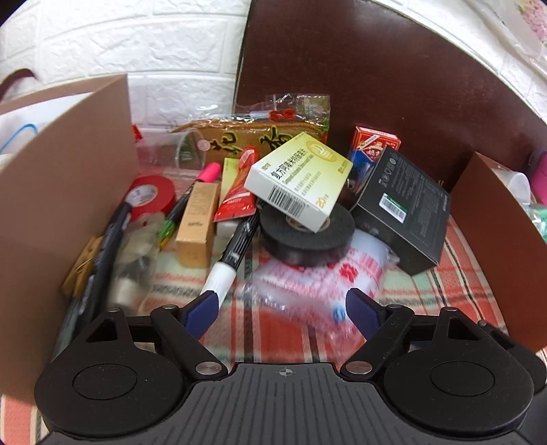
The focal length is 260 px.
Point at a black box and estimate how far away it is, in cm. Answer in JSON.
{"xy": [401, 206], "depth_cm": 22.1}
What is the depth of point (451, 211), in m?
0.348
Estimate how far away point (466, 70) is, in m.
0.224
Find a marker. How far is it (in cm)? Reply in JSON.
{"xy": [209, 173], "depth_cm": 27.6}
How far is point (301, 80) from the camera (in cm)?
25.1
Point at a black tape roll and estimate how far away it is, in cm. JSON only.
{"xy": [287, 240], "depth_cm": 18.3}
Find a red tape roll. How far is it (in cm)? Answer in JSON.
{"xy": [150, 193], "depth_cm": 23.2}
